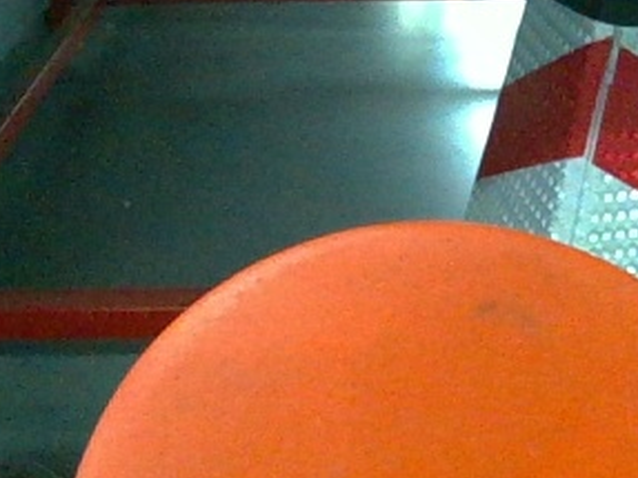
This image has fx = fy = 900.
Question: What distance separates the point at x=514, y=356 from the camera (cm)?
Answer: roughly 7.2 centimeters

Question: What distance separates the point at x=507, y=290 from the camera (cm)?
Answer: roughly 7.4 centimeters

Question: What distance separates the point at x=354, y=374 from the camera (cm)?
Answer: roughly 7.2 centimeters

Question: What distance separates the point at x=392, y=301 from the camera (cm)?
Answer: roughly 7.4 centimeters

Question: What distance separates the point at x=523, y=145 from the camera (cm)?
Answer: roughly 55.3 centimeters

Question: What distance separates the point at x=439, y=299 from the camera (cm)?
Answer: roughly 7.4 centimeters

